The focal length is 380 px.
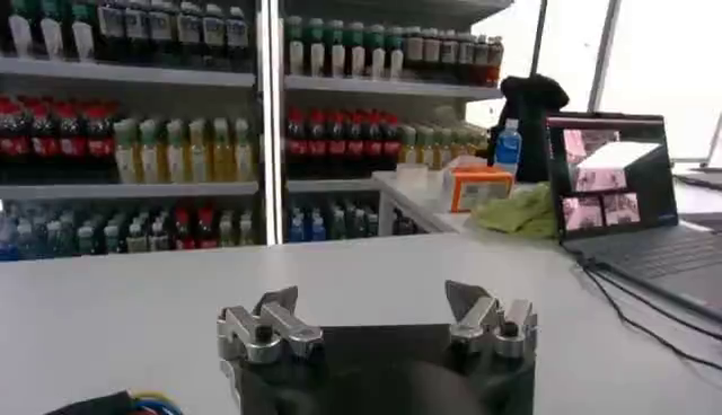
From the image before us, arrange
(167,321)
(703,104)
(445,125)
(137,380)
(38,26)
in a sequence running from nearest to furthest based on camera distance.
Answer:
(137,380) < (167,321) < (38,26) < (445,125) < (703,104)

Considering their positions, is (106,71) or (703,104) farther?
(703,104)

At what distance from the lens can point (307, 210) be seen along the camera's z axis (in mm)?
1529

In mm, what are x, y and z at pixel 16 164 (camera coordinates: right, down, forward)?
(-1051, -151, 1113)

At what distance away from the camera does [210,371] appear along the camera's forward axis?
332mm

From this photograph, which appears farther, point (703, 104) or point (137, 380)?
point (703, 104)

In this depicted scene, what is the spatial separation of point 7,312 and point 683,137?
141.36 inches

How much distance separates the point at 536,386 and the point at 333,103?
1.46 meters

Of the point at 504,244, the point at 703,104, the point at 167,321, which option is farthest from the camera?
the point at 703,104

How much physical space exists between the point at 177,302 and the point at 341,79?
1.03m

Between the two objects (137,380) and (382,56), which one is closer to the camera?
(137,380)

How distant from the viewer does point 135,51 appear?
114.9 centimetres

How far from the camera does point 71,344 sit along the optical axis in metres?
0.36

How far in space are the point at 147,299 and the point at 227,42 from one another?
1.04m

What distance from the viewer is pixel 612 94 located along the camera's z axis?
2.38m

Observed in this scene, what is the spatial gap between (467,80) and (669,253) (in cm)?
105.9

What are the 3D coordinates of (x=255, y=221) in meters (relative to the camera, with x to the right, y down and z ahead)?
(-0.414, 0.027, 1.404)

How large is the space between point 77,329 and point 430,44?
1367 millimetres

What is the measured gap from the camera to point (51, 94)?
134.6cm

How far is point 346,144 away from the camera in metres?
1.38

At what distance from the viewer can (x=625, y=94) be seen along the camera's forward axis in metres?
2.41

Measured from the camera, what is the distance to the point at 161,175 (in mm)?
1228

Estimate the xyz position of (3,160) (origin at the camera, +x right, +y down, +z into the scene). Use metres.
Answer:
(-1.075, -0.160, 1.101)
